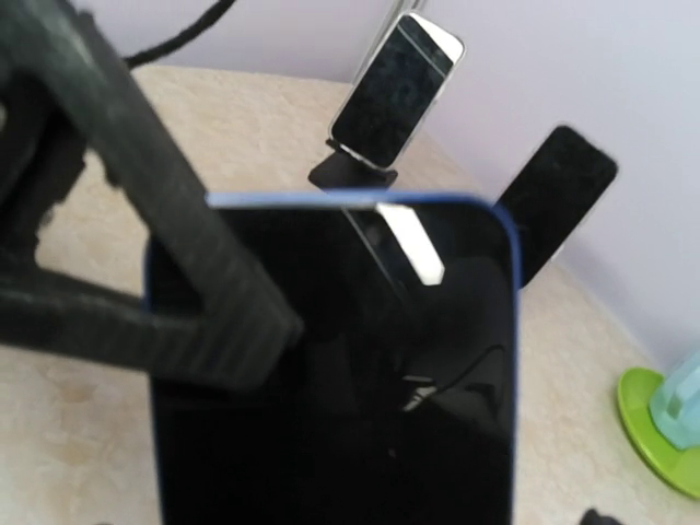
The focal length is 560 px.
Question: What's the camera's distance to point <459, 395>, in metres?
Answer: Approximately 0.102 metres.

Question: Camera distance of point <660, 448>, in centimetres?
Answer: It's roughly 45.8 centimetres from the lens.

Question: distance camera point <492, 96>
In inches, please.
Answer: 28.8 inches or so.

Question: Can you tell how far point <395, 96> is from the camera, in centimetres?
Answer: The depth is 51.7 centimetres.

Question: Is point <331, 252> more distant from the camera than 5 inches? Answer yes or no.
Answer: No

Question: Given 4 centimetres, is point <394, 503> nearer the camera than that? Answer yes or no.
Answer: No

